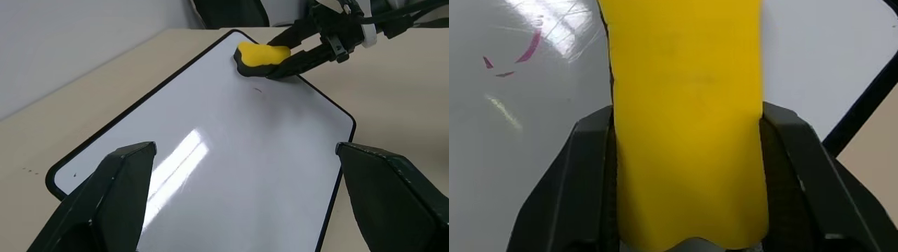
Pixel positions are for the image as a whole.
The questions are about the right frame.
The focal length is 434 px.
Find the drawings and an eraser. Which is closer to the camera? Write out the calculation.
Drawings: pixel (534, 42), depth: about 11.4 cm
Eraser: pixel (683, 136), depth: about 8.6 cm
Compare the depths: 8.6 < 11.4
Closer to the camera: eraser
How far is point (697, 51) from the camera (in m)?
0.091
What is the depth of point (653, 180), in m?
0.085
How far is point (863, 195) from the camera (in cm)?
6.7
